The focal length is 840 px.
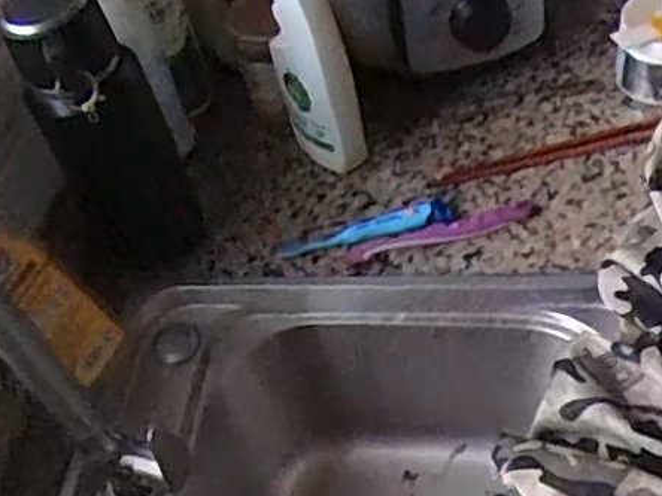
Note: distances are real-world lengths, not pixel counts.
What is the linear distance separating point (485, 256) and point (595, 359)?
267mm

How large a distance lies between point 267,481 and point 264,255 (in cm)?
20.3

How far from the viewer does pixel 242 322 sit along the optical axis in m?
0.666

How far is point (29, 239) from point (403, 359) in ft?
0.983

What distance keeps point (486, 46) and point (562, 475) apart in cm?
43.9

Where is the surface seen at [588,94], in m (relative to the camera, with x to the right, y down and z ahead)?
(0.224, -0.134, 0.731)

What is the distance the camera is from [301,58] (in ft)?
2.112

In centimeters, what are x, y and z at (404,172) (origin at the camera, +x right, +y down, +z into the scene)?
(6.3, -6.5, 71.3)

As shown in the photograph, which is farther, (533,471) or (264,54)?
(264,54)

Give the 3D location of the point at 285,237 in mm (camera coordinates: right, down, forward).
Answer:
(-37, -9, 691)

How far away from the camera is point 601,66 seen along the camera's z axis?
0.748 m

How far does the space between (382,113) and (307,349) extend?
21.8 cm

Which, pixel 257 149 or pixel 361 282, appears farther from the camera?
pixel 257 149

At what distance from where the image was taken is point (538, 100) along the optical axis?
738 millimetres

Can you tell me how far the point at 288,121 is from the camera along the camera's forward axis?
74.9cm

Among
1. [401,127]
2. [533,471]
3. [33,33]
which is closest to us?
[533,471]

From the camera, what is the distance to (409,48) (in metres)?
0.712

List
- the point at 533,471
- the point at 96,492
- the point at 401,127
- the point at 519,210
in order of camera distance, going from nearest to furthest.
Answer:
the point at 533,471, the point at 96,492, the point at 519,210, the point at 401,127

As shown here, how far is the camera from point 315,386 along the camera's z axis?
702 millimetres

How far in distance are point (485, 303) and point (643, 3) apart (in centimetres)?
28.9

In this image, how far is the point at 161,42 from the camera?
0.720 metres

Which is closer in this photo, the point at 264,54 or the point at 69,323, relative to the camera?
the point at 69,323

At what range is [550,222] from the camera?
0.655 m
